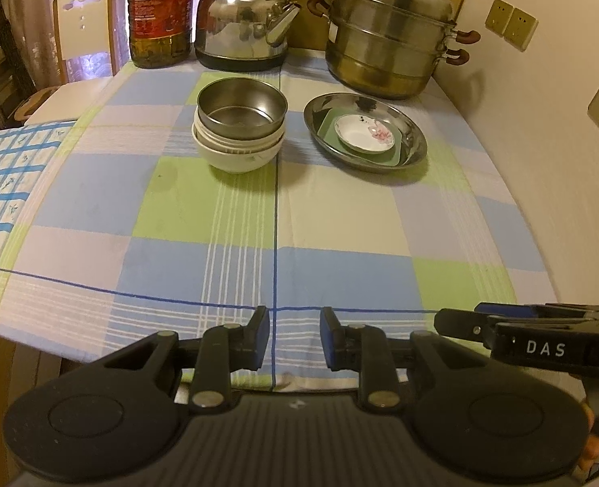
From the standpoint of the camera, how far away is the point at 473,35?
43.3 cm

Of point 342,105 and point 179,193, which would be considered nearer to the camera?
point 179,193

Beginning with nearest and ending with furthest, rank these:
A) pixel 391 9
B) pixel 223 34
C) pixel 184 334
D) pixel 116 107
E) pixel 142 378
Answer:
pixel 142 378, pixel 184 334, pixel 391 9, pixel 116 107, pixel 223 34

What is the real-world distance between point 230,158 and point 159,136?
7.12 inches

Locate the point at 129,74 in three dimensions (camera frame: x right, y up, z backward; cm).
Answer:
(-39.3, 39.1, -53.6)

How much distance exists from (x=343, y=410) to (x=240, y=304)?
26.1 centimetres

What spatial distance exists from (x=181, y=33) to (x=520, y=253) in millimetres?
821

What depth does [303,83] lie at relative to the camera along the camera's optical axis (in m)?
0.588

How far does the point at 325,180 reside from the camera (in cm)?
42.4

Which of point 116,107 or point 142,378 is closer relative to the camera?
point 142,378

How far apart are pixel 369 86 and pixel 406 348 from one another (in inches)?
24.46

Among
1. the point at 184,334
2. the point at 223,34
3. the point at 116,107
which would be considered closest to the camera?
the point at 184,334

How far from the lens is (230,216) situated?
1.207 feet

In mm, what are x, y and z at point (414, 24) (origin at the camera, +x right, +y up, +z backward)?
(224, 423, -436)

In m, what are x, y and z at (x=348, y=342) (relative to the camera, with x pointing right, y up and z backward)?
(0.017, -0.035, -0.101)

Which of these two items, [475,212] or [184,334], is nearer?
[184,334]

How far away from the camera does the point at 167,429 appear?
47 millimetres

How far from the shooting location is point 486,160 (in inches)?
21.64

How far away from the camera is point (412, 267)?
362 mm

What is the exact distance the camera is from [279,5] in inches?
19.11

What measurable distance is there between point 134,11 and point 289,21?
34.5cm

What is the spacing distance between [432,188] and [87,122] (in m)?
0.633

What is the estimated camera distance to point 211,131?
12.84 inches
